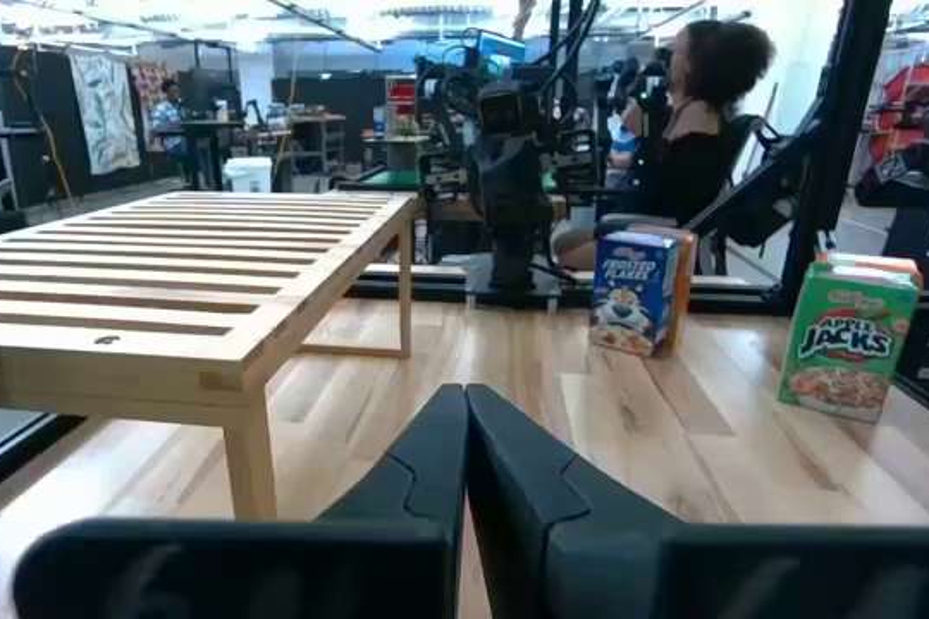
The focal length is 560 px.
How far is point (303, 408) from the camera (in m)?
0.500
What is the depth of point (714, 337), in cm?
64.6
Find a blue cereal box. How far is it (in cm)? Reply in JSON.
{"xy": [639, 255], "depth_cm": 57.4}
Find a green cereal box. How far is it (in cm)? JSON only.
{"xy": [855, 303], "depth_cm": 44.3}
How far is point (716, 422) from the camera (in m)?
0.467
